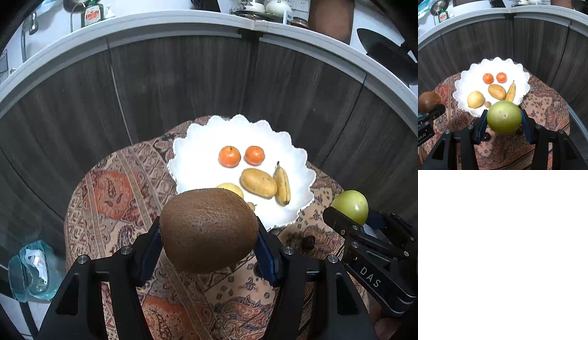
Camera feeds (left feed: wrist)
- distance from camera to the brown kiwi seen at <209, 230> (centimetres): 8
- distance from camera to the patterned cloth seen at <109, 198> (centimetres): 29
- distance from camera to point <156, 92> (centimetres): 38
